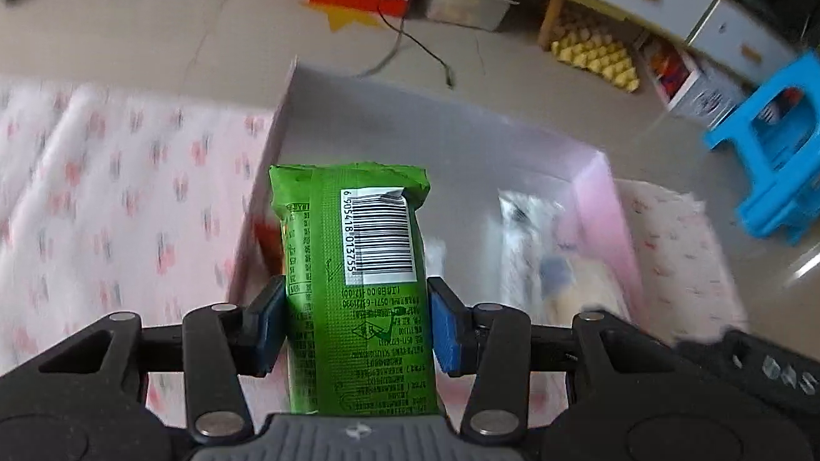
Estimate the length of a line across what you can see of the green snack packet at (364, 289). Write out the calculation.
Real size: about 3.9 cm
Endpoints: (287, 292), (426, 287)
Size in the image = sqrt((426 - 287)^2 + (292 - 287)^2) = 139 px
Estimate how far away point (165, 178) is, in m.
0.275
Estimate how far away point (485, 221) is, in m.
0.316
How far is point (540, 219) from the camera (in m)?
0.295
